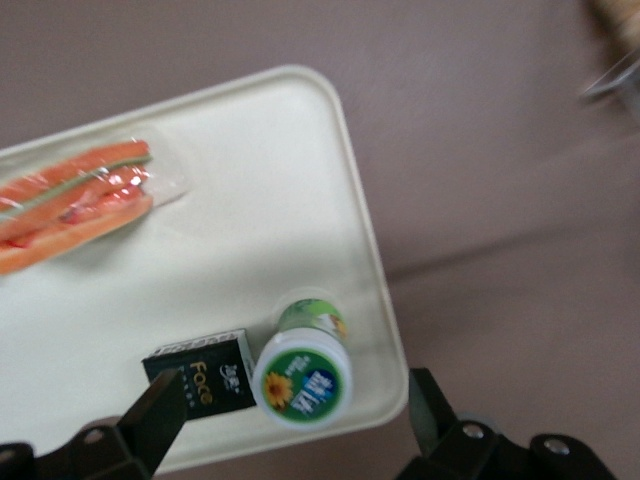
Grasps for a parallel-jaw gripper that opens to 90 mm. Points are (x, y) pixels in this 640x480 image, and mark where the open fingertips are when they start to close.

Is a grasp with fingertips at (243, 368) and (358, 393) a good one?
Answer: Yes

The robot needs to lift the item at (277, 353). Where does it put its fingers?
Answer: [[244, 351], [367, 372]]

